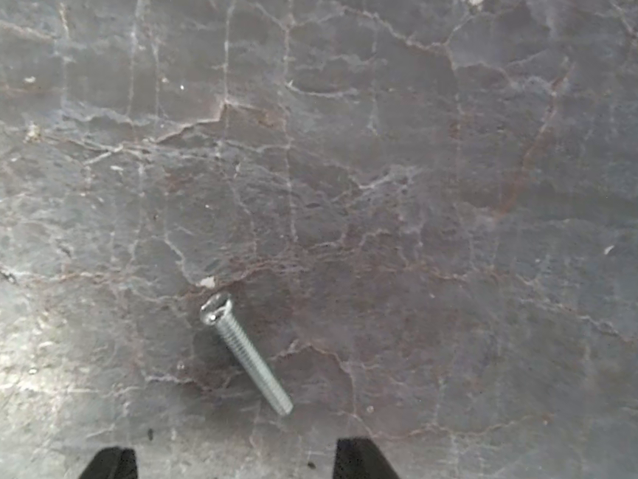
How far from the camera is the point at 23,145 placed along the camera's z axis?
0.336 feet

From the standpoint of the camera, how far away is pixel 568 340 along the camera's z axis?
152mm

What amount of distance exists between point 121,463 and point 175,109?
0.070 meters

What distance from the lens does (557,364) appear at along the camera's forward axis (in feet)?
0.501

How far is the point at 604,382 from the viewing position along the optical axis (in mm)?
158

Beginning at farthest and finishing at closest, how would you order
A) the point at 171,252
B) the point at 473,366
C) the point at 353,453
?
1. the point at 473,366
2. the point at 171,252
3. the point at 353,453

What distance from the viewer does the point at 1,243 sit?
105mm

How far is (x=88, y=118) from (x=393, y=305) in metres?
0.088

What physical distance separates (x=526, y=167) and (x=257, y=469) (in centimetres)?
10.2

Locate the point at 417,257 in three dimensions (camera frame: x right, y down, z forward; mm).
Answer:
(24, 4, 135)

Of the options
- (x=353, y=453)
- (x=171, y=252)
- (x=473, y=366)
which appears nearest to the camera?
(x=353, y=453)

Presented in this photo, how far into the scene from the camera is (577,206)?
0.146 m

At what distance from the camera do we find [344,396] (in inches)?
5.35

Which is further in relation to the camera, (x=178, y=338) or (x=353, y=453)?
(x=178, y=338)

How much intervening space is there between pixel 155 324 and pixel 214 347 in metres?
0.016

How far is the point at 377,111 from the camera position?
12.6 cm

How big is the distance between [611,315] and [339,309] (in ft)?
0.258

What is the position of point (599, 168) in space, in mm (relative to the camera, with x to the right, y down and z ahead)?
(73, -18, 146)

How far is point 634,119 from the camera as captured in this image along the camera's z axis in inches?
5.78

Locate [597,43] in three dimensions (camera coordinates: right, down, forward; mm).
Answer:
(71, -48, 140)

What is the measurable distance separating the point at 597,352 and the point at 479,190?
57 mm
